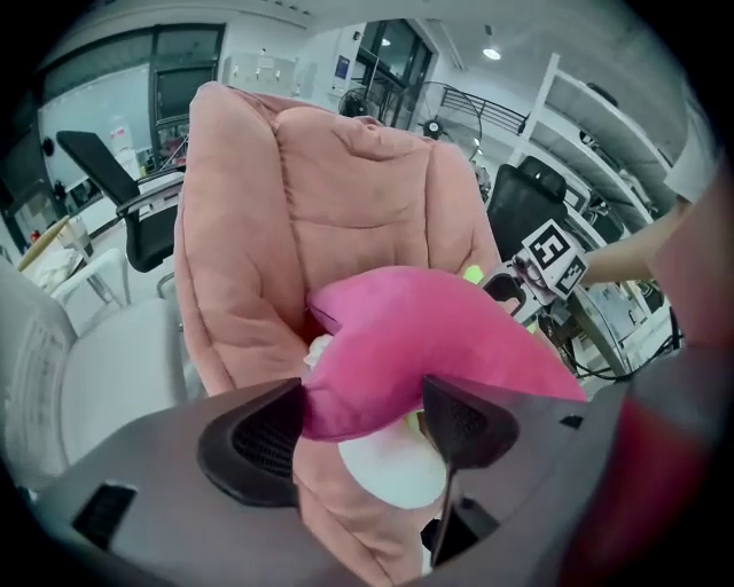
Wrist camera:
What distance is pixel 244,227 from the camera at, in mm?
149 mm.

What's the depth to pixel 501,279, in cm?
Close to 26.1 cm.

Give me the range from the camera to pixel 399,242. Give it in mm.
Approximately 400 mm.

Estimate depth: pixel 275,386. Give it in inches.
Around 2.8 in.

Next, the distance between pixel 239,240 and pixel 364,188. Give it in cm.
Around 24.1 cm.

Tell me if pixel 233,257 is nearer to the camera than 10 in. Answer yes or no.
yes

